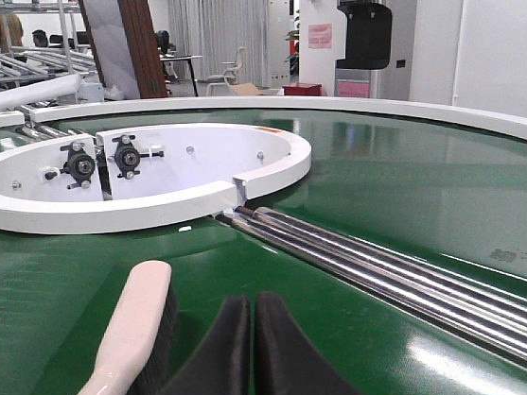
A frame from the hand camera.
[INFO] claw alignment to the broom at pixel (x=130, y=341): 2.6 inches to the left; 3.7 inches down
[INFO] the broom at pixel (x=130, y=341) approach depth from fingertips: 4.8 inches
